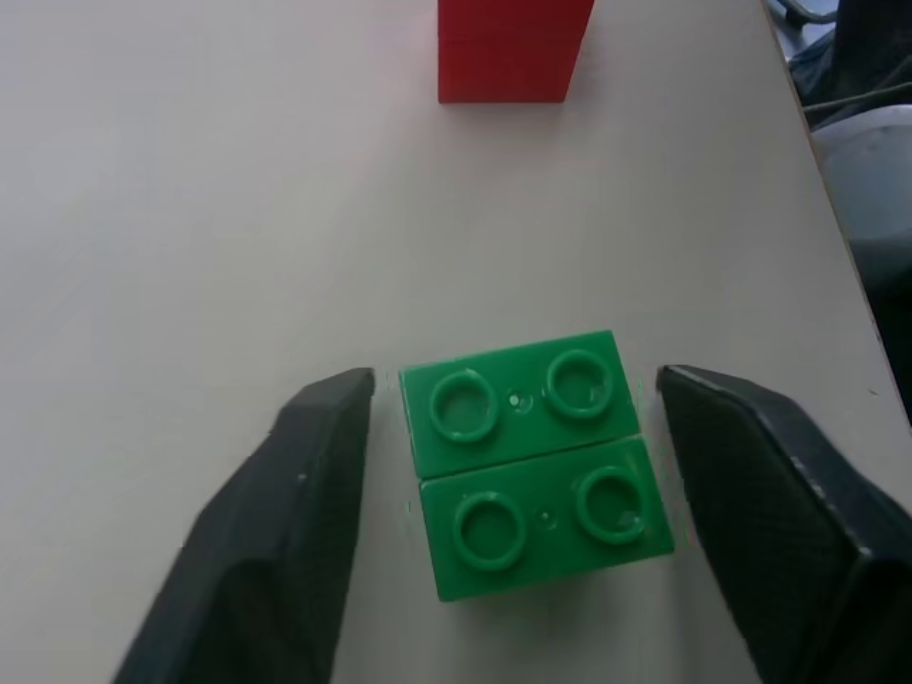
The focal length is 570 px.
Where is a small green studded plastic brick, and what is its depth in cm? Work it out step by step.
Pixel: (562, 513)
Endpoints: (430, 543), (658, 493)
Size in the image = √((658 − 430)² + (543 − 493)²) = 233 px
True size ≈ 3.3 cm
Distance from the camera = focal length × true size / size in the image = 570 × 3.3 / 233 = 8.1 cm
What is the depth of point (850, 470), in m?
0.063
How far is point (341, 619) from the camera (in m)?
0.081
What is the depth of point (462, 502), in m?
0.081
